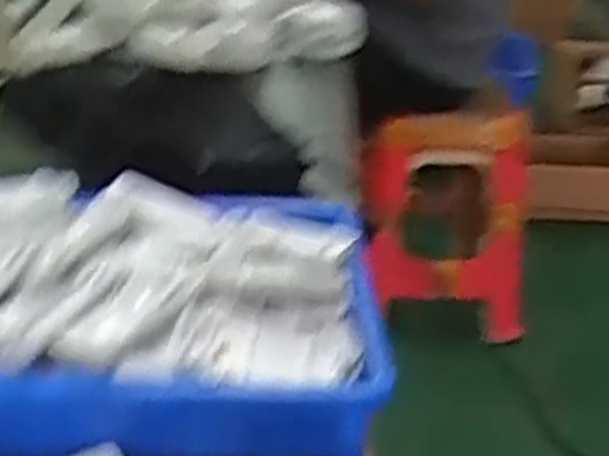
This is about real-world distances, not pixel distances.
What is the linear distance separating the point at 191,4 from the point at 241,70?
0.369 ft

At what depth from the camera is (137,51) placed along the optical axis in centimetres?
130.9

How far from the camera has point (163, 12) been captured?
1337mm

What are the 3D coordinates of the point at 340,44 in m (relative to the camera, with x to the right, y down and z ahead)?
(0.048, -0.251, 1.393)

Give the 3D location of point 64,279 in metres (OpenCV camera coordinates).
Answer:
(-0.152, 0.032, 0.618)

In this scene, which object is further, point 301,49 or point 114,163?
point 301,49

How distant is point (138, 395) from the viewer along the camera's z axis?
529 millimetres

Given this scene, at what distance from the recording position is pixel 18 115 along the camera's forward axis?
0.872 metres

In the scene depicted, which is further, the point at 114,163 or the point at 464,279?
the point at 464,279

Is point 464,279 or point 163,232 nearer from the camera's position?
point 163,232

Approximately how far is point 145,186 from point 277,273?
0.514ft

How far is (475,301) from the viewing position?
86.07 inches

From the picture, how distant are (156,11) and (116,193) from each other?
26.45 inches

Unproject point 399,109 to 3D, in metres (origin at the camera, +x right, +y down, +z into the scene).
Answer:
(0.191, -0.239, 2.059)

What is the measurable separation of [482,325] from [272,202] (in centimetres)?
153.9

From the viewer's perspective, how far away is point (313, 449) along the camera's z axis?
55.6cm

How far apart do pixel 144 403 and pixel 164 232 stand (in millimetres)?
171

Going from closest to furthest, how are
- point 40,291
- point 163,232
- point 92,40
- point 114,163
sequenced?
point 40,291 → point 163,232 → point 114,163 → point 92,40

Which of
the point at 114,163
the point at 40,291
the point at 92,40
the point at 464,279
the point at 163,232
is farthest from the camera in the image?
the point at 464,279

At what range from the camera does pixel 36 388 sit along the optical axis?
531 millimetres

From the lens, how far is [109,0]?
1326mm

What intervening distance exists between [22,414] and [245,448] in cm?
12.7

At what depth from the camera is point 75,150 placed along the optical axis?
2.928ft
